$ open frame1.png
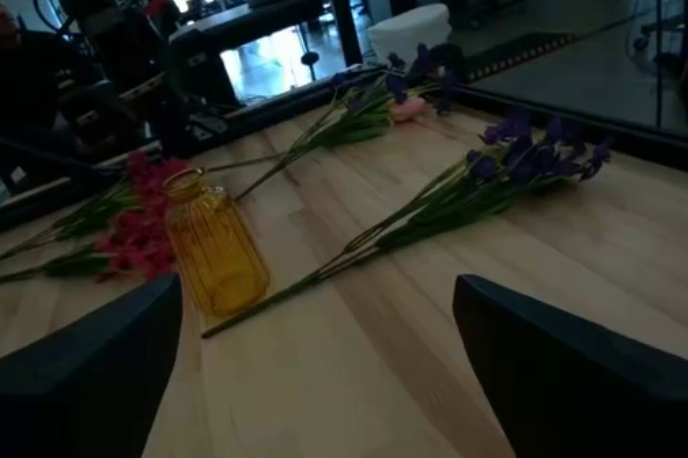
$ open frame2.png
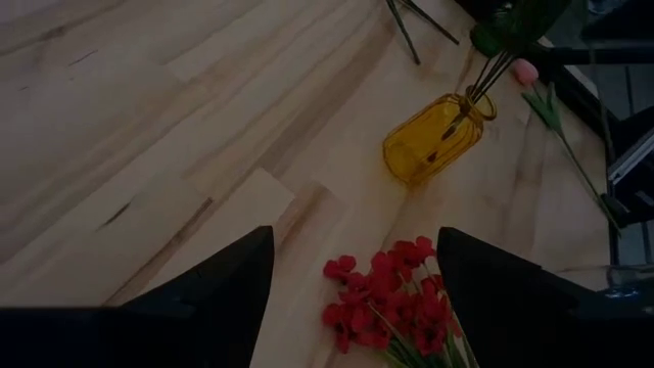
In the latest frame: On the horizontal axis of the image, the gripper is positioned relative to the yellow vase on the left.
